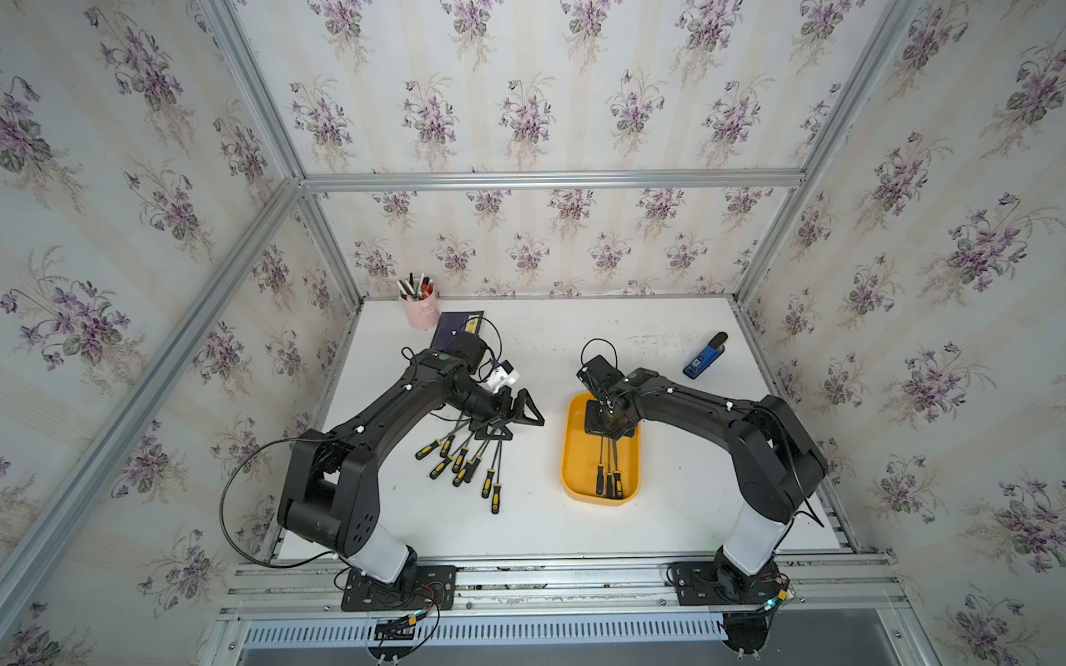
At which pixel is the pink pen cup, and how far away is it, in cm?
(419, 296), 105.2 cm
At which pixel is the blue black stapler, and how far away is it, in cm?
(715, 347), 105.7 cm
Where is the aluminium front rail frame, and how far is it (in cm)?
(845, 584), 76.6 cm
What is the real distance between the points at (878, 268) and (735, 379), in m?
0.390
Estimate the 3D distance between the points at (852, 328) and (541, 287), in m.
0.774
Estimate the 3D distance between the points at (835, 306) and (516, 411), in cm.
75.9
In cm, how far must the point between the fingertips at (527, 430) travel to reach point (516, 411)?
10.7
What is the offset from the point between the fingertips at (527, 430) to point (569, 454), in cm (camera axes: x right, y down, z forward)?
9.1, 8.0, 11.6
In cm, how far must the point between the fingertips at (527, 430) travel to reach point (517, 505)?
17.3
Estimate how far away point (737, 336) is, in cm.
115.8
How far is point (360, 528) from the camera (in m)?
0.457
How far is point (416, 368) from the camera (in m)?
0.608
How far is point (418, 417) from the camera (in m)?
0.572
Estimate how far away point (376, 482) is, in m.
0.466
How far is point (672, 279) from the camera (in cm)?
124.4
